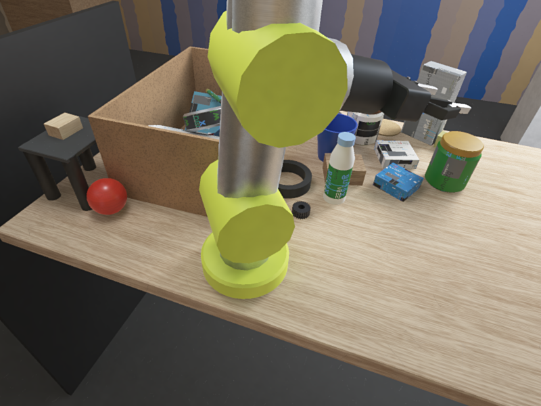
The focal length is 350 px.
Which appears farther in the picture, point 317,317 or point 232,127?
point 317,317

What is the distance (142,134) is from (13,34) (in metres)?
0.492

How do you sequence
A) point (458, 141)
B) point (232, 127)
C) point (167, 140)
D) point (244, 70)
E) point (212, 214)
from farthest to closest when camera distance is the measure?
point (458, 141) → point (167, 140) → point (212, 214) → point (232, 127) → point (244, 70)

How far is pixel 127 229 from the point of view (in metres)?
0.623

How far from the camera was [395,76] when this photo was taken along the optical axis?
0.416 metres

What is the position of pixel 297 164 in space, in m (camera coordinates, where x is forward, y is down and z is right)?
(0.749, -0.082, 0.057)

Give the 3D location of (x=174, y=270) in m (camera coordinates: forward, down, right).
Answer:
(0.559, 0.108, -0.155)

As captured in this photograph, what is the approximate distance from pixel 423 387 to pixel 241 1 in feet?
1.640

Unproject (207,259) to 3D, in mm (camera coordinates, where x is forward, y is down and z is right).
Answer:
(534, 87, -96)

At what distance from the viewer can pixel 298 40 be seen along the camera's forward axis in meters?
0.277

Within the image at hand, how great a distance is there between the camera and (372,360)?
18.25 inches

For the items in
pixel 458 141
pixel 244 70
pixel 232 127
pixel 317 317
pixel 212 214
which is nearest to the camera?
pixel 244 70

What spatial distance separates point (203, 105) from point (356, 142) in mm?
379

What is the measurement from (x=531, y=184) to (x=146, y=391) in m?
1.384

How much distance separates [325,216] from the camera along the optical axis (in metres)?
0.666

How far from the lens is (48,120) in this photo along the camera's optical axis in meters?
0.907

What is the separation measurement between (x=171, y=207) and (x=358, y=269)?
36.0cm

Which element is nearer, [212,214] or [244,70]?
[244,70]

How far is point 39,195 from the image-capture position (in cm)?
93.8

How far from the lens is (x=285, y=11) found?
0.287 metres

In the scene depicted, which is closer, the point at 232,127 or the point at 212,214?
the point at 232,127

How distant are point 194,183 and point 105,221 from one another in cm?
18.2

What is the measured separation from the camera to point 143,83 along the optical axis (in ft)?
2.274
